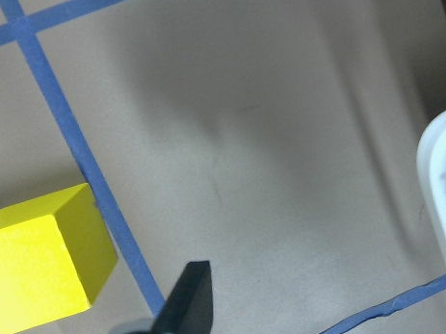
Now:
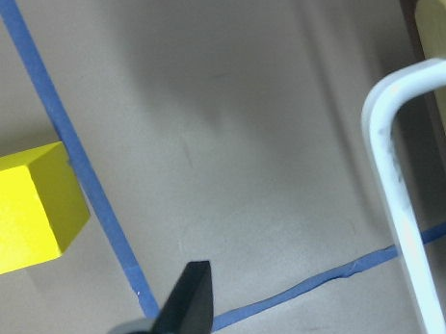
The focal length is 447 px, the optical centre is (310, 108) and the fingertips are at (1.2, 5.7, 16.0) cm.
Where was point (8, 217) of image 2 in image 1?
[35, 270]
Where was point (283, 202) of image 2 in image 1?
[317, 238]
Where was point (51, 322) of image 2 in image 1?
out of view
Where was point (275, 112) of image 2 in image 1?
[306, 144]
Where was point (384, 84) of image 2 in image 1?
[443, 123]
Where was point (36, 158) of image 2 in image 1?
[62, 204]
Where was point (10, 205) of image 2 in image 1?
[36, 256]
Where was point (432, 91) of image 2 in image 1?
out of view
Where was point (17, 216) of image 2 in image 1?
[45, 267]
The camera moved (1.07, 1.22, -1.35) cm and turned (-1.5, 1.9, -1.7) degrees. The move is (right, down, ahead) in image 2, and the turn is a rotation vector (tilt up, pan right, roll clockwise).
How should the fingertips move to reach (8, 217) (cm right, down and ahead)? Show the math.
In image 1: (35, 270)
Lens distortion: small
With the camera's turn undone = (35, 270) rotated by (1.5, -1.9, 1.7) degrees = (12, 252)
Disparity in y = 252 - 217 = 35 px
Pixels from centre = 252 - 108 = 144 px
Depth = (focal length * move down - pixels from centre * move ahead) / disparity = (447 * 1.22 - 144 * (-1.35)) / 35 = (545.34 - (-194.4)) / 35 = 739.74 / 35 = 21.1 cm
Right of the camera = (x - centre x) * depth / focal length = (8 - 310) * 21.1 / 447 = -14.3 cm
Down from the camera = (y - centre y) * depth / focal length = (217 - 108) * 21.1 / 447 = 5.1 cm
Offset = (right, down, depth) - fingertips = (-14.3, 5.1, 21.1) - (1.2, 5.7, 16.0) = (-15.5, -0.6, 5.1) cm
Between the fingers? no
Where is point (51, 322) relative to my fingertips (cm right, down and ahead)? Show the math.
In image 1: out of view, so can't triangulate
Estimated depth ≈ 28.1 cm
Right of the camera ≈ -16.4 cm
Down from the camera ≈ 13.6 cm
Offset = (right, down, depth) - fingertips = (-16.4, 13.6, 28.1) - (1.2, 5.7, 16.0) = (-17.6, 7.9, 12.1) cm
Between the fingers? no
